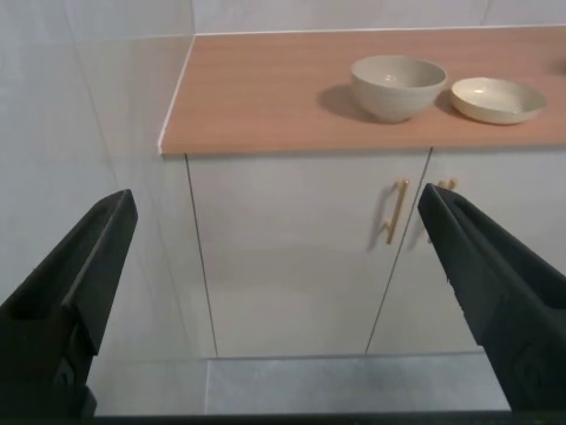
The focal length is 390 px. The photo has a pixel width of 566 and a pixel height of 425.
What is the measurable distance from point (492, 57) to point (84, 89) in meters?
0.92

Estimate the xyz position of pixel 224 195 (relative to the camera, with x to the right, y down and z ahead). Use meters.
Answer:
(-0.096, -0.028, 0.620)

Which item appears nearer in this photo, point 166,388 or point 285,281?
point 166,388

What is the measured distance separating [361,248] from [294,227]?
150 mm

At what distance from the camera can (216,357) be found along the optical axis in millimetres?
987

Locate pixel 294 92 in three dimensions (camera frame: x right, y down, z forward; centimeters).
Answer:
(1.8, -21.2, 68.5)

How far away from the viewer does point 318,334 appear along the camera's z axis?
0.95m

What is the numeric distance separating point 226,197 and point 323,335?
508mm

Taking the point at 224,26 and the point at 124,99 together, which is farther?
the point at 224,26

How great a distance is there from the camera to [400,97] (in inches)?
22.21

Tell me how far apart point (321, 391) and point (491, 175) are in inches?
28.54

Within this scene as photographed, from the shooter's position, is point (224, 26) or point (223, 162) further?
point (224, 26)

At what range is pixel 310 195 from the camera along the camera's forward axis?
0.65m

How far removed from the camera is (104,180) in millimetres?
323

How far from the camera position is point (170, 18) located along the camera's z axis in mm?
619

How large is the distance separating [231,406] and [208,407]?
63 millimetres

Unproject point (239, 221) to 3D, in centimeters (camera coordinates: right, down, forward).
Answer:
(-7.6, 1.5, 66.8)

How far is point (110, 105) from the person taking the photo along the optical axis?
0.34 metres

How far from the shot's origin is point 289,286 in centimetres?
81.4

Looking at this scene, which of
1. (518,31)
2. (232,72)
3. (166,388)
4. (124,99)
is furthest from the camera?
(518,31)

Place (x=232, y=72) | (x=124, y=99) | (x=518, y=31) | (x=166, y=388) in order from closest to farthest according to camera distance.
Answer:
1. (x=124, y=99)
2. (x=166, y=388)
3. (x=232, y=72)
4. (x=518, y=31)

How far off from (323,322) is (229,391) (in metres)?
0.36

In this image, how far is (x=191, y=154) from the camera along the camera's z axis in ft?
1.83
